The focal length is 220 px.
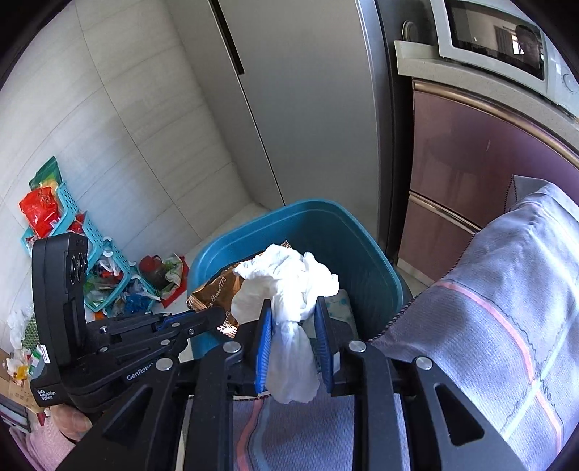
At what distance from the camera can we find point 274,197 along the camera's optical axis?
3.684 ft

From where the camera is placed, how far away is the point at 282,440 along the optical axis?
0.08 m

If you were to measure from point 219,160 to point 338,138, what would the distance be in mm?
863

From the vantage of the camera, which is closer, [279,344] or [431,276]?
[279,344]

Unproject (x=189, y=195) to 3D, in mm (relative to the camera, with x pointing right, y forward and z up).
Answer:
(-587, 1161, 322)

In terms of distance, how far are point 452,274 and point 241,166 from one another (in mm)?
1217

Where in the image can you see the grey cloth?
(488, 326)

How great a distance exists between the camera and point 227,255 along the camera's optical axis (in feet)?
0.93

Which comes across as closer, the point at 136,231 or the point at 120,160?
the point at 120,160

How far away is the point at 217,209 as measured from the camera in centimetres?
132.7

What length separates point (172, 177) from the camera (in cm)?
104.3

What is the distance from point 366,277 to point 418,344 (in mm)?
129

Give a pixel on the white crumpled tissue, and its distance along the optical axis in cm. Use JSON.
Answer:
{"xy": [285, 279], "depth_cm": 12.2}

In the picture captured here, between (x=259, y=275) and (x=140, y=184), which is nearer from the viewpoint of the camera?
(x=259, y=275)

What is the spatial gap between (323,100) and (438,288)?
1.693 ft

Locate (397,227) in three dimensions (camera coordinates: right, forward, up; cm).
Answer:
(37.3, 71.8, 8.2)

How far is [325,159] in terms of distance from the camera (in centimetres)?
62.3

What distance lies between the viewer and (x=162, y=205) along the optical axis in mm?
1081

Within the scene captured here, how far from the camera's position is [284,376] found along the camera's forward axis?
9.4cm
